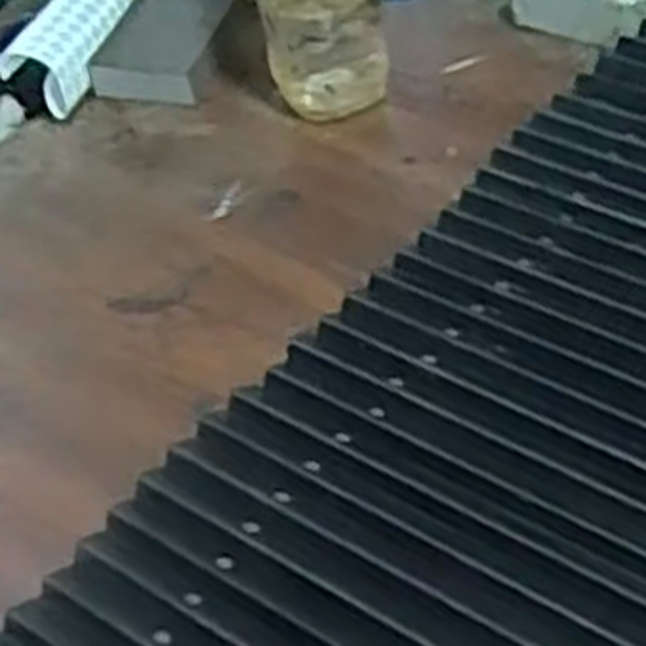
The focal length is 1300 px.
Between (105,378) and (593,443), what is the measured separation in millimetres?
256

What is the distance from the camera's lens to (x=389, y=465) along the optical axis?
21.33 inches

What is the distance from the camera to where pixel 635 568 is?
1.601 feet

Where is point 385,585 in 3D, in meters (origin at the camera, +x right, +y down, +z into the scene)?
(0.024, 0.099, 0.503)

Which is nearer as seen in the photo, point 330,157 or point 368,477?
point 368,477

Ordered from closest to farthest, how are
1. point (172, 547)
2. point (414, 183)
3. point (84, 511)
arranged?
1. point (172, 547)
2. point (84, 511)
3. point (414, 183)

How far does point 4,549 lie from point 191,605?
124 mm

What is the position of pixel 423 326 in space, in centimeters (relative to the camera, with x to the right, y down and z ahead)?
(4.6, 0.2, 58.7)

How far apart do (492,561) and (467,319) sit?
125 mm

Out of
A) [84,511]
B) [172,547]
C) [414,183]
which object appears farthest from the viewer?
[414,183]

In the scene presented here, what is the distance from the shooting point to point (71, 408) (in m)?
0.655

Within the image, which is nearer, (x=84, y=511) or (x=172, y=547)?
(x=172, y=547)

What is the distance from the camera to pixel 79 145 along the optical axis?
0.800 meters

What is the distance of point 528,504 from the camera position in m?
0.518

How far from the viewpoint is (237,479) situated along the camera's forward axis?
21.48 inches

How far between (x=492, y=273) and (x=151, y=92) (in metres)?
0.303

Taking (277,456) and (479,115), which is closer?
(277,456)

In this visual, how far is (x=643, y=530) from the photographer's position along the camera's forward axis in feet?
1.637

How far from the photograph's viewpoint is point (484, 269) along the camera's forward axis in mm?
606

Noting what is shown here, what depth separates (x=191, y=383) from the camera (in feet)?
2.129

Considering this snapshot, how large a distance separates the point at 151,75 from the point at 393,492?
1.236 feet

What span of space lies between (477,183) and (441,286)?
7.1cm

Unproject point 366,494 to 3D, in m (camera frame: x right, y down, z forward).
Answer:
(0.018, 0.069, 0.535)
